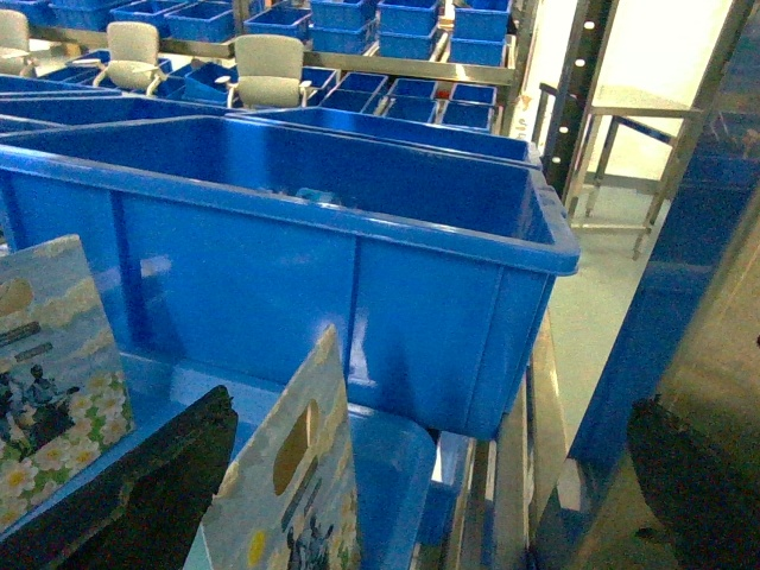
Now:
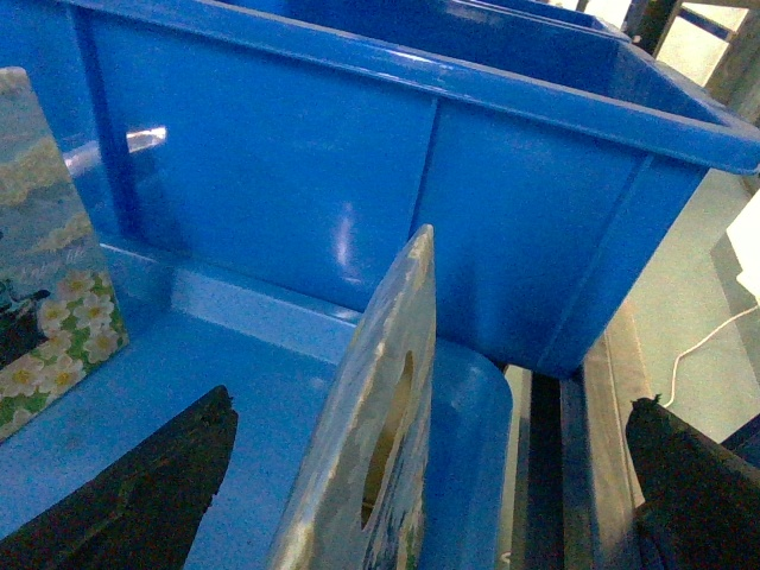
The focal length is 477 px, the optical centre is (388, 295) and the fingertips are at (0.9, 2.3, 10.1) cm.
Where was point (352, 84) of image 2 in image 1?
[298, 230]
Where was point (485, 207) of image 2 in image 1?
[401, 310]
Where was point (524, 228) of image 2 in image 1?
[430, 324]
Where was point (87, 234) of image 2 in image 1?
[109, 343]
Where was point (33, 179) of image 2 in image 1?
[77, 307]
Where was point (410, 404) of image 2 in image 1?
[319, 436]
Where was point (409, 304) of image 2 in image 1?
[310, 370]
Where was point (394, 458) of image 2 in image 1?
[307, 467]
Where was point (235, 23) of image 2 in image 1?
[217, 196]
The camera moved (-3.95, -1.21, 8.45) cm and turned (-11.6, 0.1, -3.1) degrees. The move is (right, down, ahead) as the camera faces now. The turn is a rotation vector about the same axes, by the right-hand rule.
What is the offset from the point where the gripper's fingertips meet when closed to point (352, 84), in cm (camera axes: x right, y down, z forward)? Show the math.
Match in image 1: (298, 230)
Lens distortion: small
Corrected for the turn = (298, 230) rotated by (11.6, -0.1, 3.1) degrees = (299, 122)
Shift in x = 299 - 352 = -53 px
Pixels from centre = 299 - 388 = -89 px
Depth = (focal length * move right - pixels from centre * move ahead) / shift = (477 * (-3.95) - (-89) * 8.45) / (-53) = (-1884.15 - (-752.05)) / (-53) = -1132.1 / (-53) = 21.4 cm
Right of the camera = (x - centre x) * depth / focal length = (352 - 388) * 21.4 / 477 = -1.6 cm
Down from the camera = (y - centre y) * depth / focal length = (84 - 295) * 21.4 / 477 = -9.5 cm
Offset = (right, down, depth) - fingertips = (-1.6, -9.5, 21.4) - (0.9, 2.3, 10.1) = (-2.5, -11.8, 11.3) cm
Would closing now pinch that exact spot? no
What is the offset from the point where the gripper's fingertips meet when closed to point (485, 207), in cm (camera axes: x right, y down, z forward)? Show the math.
Match in image 1: (401, 310)
Lens distortion: small
Corrected for the turn = (401, 310) rotated by (11.6, -0.1, 3.1) degrees = (402, 213)
Shift in x = 402 - 485 = -83 px
Pixels from centre = 402 - 388 = 14 px
Depth = (focal length * move right - pixels from centre * move ahead) / shift = (477 * (-3.95) - 14 * 8.45) / (-83) = (-1884.15 - 118.3) / (-83) = -2002.45 / (-83) = 24.1 cm
Right of the camera = (x - centre x) * depth / focal length = (485 - 388) * 24.1 / 477 = 4.9 cm
Down from the camera = (y - centre y) * depth / focal length = (207 - 295) * 24.1 / 477 = -4.4 cm
Offset = (right, down, depth) - fingertips = (4.9, -4.4, 24.1) - (0.9, 2.3, 10.1) = (4.0, -6.7, 14.0) cm
Would closing now pinch that exact spot? no
